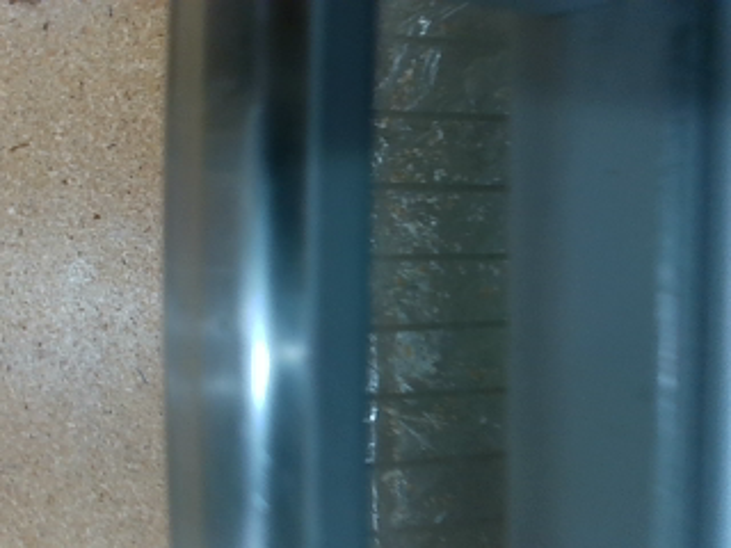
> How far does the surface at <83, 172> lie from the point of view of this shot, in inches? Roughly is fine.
11 inches
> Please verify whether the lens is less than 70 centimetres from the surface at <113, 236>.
yes
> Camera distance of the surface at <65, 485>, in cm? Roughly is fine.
29 centimetres
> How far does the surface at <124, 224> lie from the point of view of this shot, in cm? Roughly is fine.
29 centimetres
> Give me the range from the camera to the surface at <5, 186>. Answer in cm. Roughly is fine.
27 centimetres
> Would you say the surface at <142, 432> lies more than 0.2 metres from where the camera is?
yes
